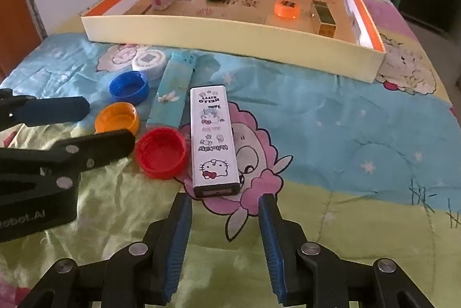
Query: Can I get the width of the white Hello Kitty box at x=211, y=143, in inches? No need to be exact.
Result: Close to 1in.
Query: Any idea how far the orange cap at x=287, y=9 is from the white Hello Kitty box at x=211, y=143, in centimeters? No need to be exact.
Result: My estimate is 20cm.
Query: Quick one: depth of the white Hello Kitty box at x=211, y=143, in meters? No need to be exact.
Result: The camera is 0.15m from the white Hello Kitty box at x=211, y=143.
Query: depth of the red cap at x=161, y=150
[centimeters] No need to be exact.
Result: It's about 15cm away.
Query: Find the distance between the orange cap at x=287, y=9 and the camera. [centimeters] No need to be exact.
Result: The depth is 25cm.
